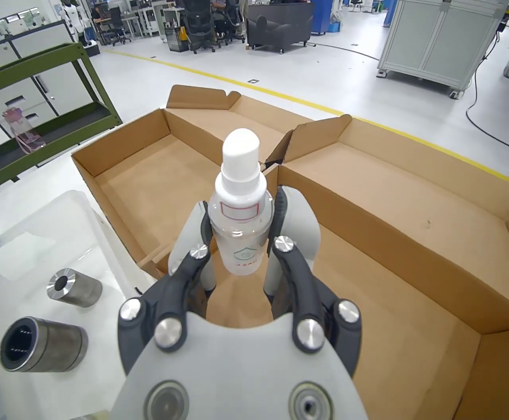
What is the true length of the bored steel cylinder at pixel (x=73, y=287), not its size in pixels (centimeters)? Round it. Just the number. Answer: 6
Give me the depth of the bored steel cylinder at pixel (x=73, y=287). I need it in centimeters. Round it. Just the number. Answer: 21
